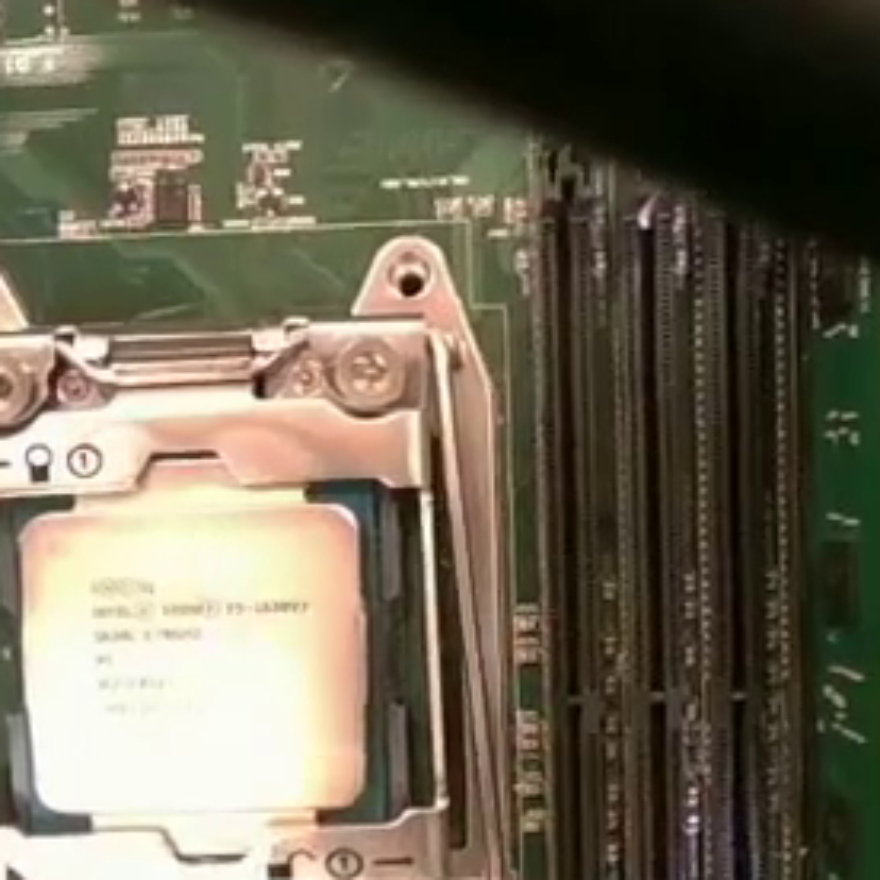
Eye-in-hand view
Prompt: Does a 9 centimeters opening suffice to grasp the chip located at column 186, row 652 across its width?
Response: Yes

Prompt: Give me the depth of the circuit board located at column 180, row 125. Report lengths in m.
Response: Around 0.157 meters

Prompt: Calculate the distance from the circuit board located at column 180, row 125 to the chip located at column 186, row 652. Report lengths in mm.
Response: Around 66 millimeters

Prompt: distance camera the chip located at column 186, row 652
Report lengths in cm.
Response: Around 15.5 centimeters

